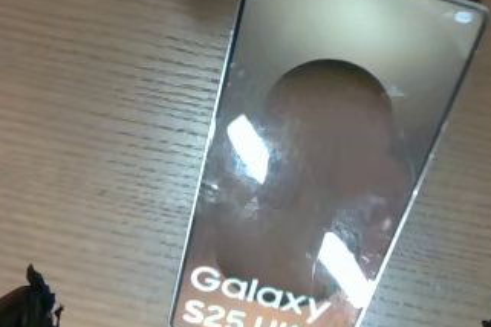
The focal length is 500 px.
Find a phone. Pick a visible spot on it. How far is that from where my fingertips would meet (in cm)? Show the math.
Where the fingertips would meet: pixel (280, 318), depth ~ 9.5 cm
Phone: pixel (354, 43), depth ~ 15.7 cm
Forward = object depth - fingertip depth = 15.7 - 9.5 = 6.2 cm
Right of the fingertips ~ 2.3 cm
Down from the fingertips ~ -6.5 cm
Total distance = sqrt(forward**2 + right**2 + down**2) = sqrt(6.2**2 + 2.3**2 + (-6.5)**2) = 9.3 cm
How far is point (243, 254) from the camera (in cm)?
19.2
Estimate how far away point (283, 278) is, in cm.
19.6
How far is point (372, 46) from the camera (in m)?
0.157
